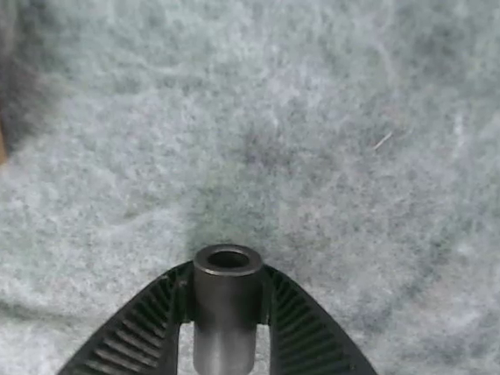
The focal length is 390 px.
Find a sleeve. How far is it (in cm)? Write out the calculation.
Pixel: (223, 332)
Endpoints: (193, 311), (262, 315)
Size in the image = sqrt((262 - 193)^2 + (315 - 311)^2) = 69 px
Physical size: about 1.9 cm
Distance from the camera = focal length * physical size / size in the image = 390 * 1.9 / 69 = 10.7 cm
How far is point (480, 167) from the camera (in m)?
0.11
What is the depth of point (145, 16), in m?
0.10
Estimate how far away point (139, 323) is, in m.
0.09
